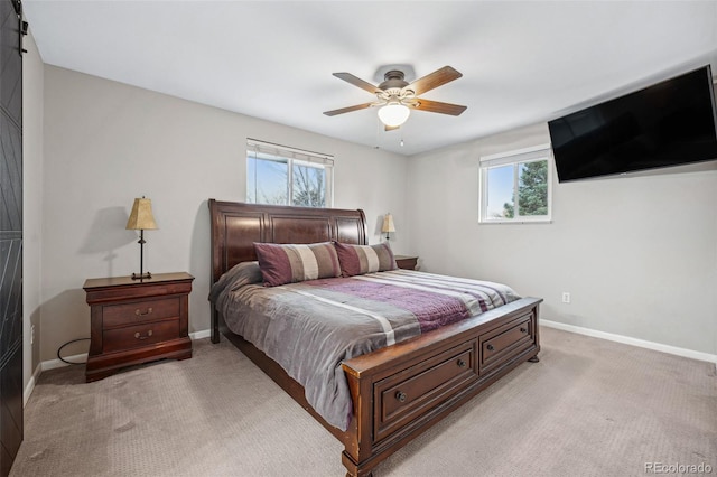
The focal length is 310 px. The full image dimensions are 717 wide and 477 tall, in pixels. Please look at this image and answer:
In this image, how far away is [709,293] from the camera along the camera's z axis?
9.00 feet

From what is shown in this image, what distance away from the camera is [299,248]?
318 centimetres

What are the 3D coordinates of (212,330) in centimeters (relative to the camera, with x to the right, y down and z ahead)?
(-152, 96, 321)

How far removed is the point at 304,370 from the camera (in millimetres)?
1740

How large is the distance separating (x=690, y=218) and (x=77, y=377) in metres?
5.35

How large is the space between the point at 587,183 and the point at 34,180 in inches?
200

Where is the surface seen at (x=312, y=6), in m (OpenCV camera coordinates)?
(-0.28, -1.40, 1.86)

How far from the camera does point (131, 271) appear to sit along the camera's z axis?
2.89 m

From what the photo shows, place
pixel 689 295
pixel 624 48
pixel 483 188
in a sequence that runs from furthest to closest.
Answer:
1. pixel 483 188
2. pixel 689 295
3. pixel 624 48

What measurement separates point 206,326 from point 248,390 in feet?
4.65

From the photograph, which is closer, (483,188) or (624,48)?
(624,48)

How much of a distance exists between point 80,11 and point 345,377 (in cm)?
275

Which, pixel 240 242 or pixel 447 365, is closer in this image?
pixel 447 365

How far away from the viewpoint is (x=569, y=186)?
3.54 meters

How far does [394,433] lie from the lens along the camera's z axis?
1.58 metres

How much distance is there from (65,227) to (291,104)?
2314mm

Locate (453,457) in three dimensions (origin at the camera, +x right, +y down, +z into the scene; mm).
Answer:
(484, 1120, 1577)

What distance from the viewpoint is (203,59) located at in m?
2.47

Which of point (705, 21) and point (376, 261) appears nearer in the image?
point (705, 21)

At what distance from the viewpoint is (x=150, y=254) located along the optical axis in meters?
2.99

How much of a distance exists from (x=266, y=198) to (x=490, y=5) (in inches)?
116

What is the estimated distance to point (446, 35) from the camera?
6.90 ft

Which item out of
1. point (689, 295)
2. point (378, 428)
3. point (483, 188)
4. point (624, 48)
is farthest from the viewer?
point (483, 188)
